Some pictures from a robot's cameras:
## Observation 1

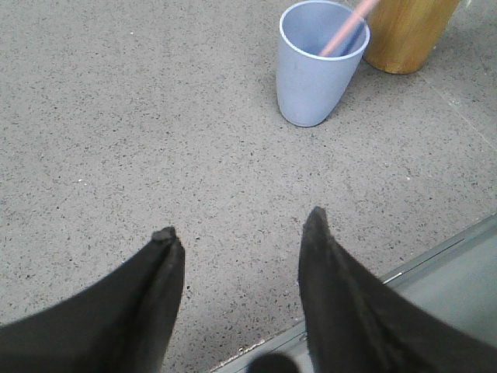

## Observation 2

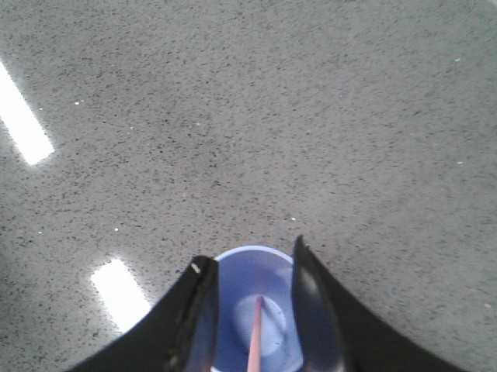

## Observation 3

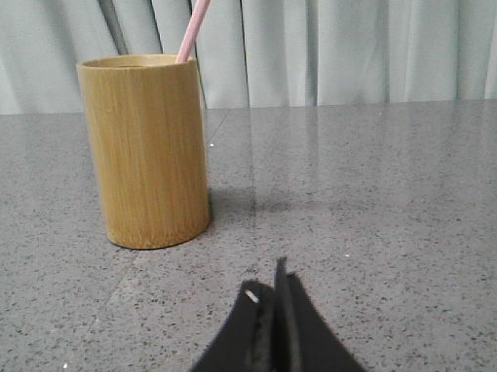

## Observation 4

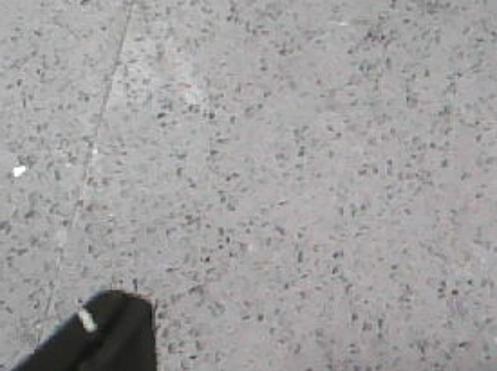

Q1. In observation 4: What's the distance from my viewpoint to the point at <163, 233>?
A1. It's 27.0 cm away.

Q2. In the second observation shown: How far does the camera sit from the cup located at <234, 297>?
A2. 30.7 cm.

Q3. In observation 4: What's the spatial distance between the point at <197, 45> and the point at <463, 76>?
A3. I get 8.8 cm.

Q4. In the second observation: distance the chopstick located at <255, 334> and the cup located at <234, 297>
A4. Estimated: 3.8 cm.

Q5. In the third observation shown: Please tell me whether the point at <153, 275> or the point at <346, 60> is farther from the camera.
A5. The point at <346, 60> is farther.

